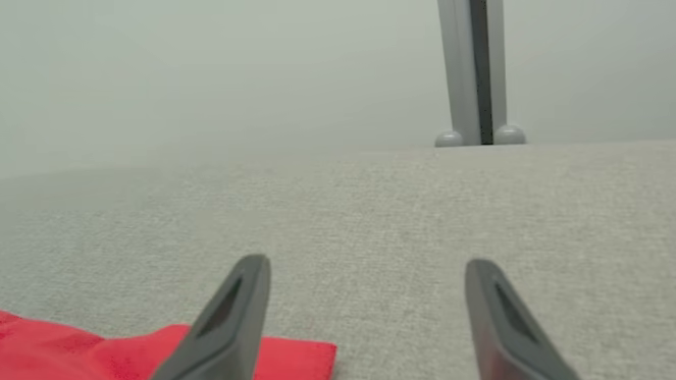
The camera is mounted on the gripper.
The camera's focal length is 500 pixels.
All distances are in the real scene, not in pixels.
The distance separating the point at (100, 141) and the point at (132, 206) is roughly 0.54 m.
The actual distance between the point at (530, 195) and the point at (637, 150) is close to 0.10 m.
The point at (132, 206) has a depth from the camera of 0.41 m.
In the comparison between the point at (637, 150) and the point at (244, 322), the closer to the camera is the point at (244, 322).
